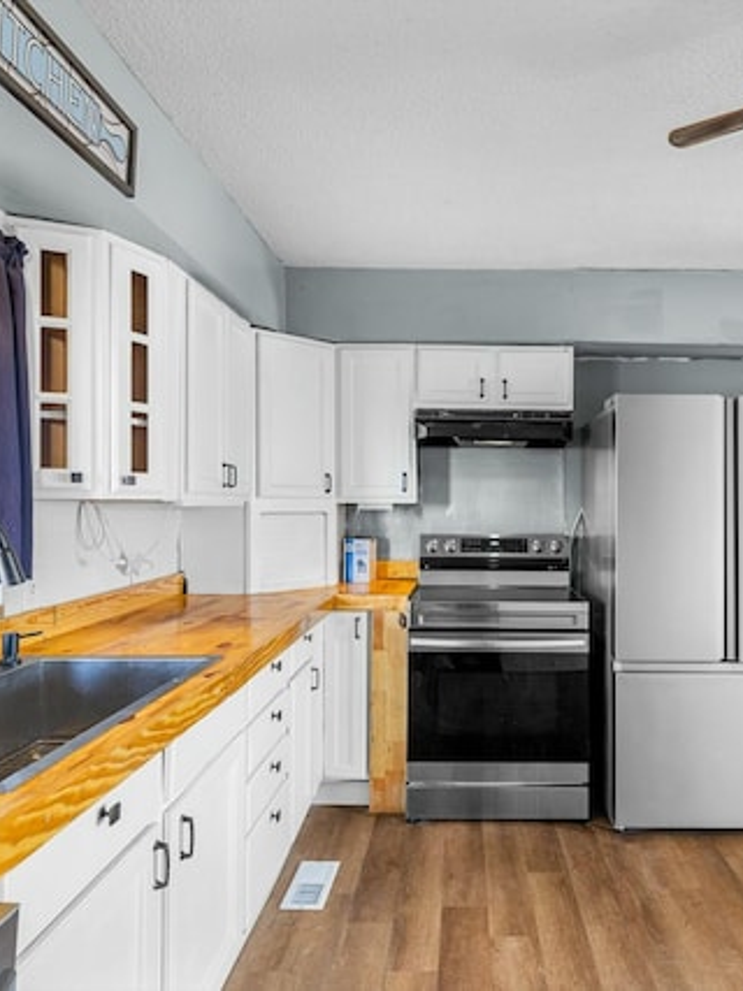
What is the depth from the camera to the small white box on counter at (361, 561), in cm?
360.9
